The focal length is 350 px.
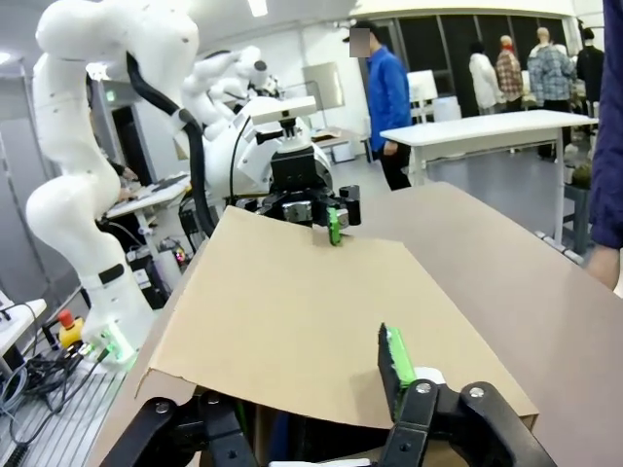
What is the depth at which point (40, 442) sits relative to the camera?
43.1cm

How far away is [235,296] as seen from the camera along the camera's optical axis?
18.6cm

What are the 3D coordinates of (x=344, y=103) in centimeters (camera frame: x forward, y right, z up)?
(553.4, 53.5, 227.8)

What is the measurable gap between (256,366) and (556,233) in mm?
2347

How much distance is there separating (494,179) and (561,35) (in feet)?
14.249

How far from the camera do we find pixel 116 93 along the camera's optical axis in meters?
4.598

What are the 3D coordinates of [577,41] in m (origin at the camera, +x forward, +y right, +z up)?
(4.375, 4.882, 3.679)

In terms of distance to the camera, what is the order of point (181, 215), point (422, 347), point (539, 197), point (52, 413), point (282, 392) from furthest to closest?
point (539, 197), point (181, 215), point (52, 413), point (422, 347), point (282, 392)

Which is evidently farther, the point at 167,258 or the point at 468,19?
the point at 468,19

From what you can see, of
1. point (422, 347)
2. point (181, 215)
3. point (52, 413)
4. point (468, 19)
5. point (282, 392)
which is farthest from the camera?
point (468, 19)

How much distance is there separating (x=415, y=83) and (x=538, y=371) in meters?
4.660

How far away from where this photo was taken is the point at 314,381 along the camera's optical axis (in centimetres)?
13.8

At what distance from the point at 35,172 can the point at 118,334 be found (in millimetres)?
3441

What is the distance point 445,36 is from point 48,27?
6392mm

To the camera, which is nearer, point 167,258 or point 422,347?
point 422,347

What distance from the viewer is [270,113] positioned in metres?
0.385

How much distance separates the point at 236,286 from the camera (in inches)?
7.71

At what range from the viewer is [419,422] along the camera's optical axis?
8.9cm

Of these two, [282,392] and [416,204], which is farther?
[416,204]

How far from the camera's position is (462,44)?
5199 mm

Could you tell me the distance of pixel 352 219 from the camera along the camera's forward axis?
350mm

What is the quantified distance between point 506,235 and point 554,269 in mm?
124

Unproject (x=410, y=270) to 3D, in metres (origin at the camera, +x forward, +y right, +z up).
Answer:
(0.307, 0.088, -0.026)
